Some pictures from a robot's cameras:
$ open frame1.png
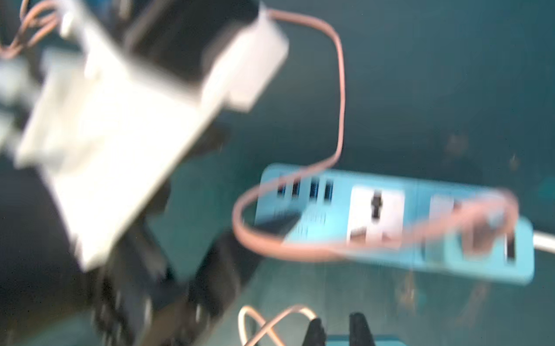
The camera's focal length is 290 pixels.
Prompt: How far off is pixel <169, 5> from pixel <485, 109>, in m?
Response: 0.221

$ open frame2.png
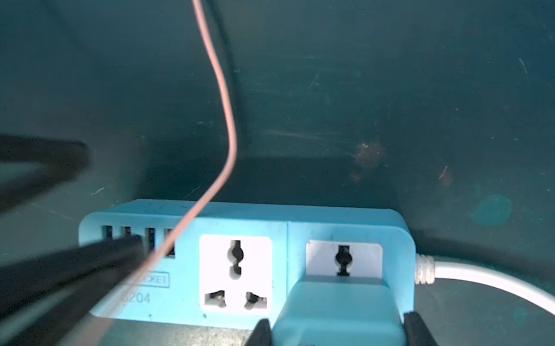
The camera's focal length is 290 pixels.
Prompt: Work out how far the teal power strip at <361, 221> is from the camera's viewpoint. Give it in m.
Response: 0.130

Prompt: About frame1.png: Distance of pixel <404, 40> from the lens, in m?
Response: 0.223

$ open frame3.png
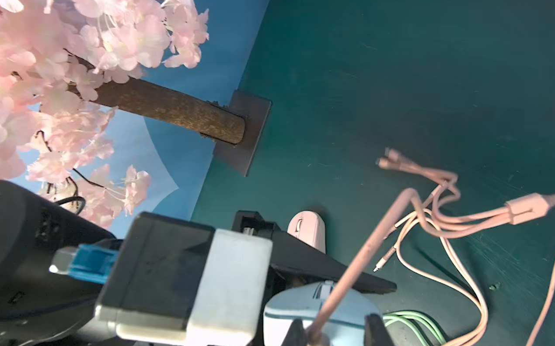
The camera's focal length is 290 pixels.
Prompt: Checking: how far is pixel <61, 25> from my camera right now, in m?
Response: 0.362

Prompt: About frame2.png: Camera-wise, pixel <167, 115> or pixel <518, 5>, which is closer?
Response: pixel <518, 5>

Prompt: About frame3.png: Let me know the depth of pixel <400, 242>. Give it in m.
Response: 0.332

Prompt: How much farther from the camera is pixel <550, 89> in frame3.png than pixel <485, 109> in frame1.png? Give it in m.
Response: 0.046

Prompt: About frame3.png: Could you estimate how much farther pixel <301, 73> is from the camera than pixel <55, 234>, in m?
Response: 0.380

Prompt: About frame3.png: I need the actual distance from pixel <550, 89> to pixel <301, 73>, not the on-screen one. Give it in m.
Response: 0.370

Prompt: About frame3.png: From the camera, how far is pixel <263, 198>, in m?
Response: 0.544

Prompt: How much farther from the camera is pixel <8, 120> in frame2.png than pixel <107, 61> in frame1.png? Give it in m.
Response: 0.127

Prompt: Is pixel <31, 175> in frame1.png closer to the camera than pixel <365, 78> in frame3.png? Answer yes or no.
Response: yes

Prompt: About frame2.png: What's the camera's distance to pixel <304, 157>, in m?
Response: 0.161

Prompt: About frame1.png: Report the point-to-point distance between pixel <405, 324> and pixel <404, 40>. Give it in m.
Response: 0.202

